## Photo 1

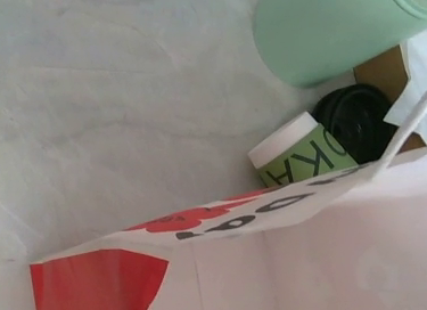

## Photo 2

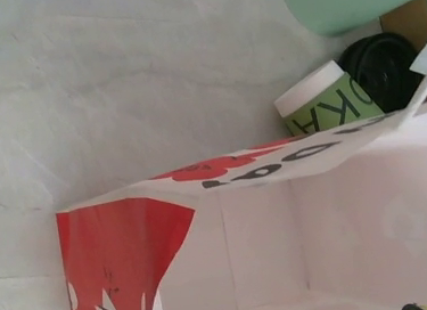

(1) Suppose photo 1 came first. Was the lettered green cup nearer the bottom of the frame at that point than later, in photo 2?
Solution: yes
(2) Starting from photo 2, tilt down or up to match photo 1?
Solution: up
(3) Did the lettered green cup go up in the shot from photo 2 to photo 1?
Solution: no
